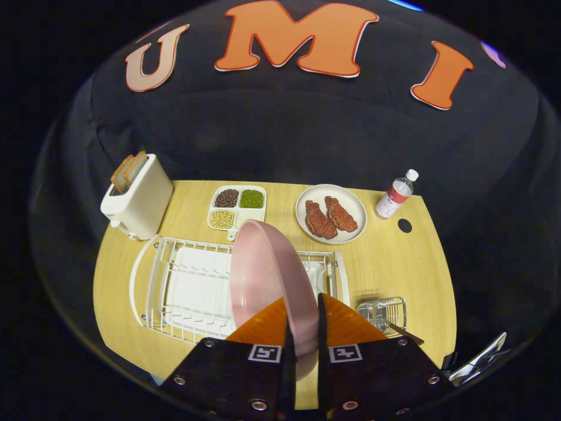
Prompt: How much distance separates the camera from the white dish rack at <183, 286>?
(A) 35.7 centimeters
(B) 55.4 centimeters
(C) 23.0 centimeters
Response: A

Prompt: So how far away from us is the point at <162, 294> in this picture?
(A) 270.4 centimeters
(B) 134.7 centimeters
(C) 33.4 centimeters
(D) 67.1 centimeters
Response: C

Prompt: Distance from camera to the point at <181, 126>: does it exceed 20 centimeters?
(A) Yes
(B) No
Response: A

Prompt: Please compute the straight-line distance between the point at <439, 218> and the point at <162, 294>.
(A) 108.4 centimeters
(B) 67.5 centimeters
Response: A

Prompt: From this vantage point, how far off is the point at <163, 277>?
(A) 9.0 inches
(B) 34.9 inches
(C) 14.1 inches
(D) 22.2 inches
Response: C

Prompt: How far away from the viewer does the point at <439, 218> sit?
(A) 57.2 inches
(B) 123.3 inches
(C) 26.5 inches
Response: C

